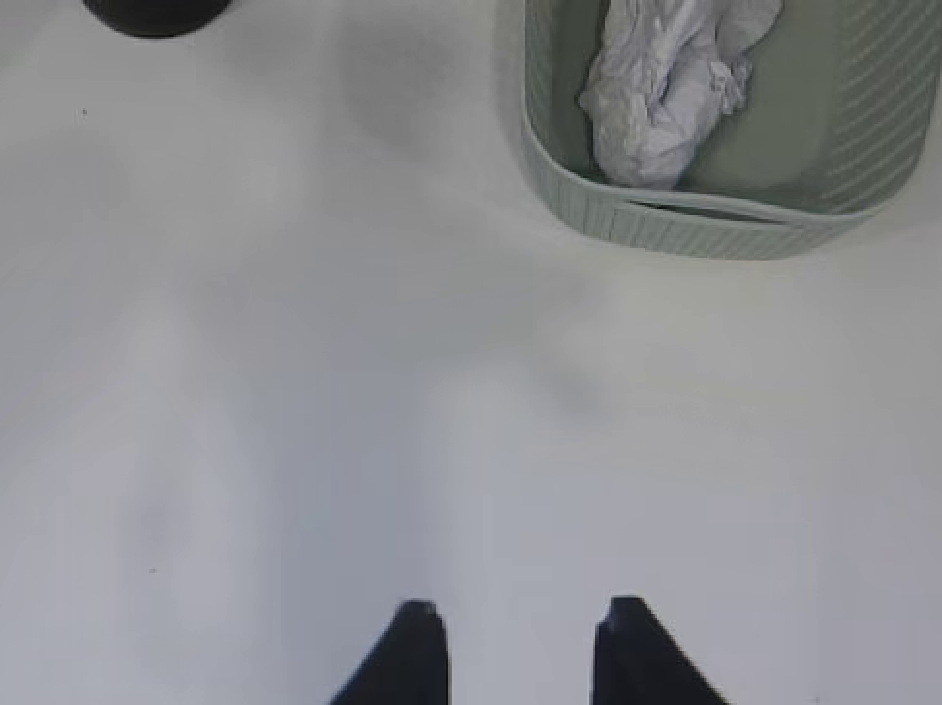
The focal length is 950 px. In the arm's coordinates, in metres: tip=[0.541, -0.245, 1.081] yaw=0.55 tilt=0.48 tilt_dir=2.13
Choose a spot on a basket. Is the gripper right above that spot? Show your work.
Basket: at (828, 136)
Spot straight below the gripper: (510, 526)
Gap right in the image ≈ 0.144 m
Gap up in the image ≈ 0.172 m
Image right, in the arm's axes = (cos(yaw), sin(yaw)) = (cos(0.55), sin(0.55)) = (0.853, 0.523)
Image up, in the arm's axes = (-sin(yaw), cos(yaw)) = (-0.523, 0.853)
Move = gap right × image right + gap up × image up = 0.144 × (0.853, 0.523) + 0.172 × (-0.523, 0.853) = (0.033, 0.222) m
Target = tip + move = (0.541, -0.245) + (0.033, 0.222) = (0.574, -0.023) m
Length of the move = √(0.033² + 0.222²) = 0.224 m
Lined up (within 0.02 m)? 0.224 ≥ 0.02, so no
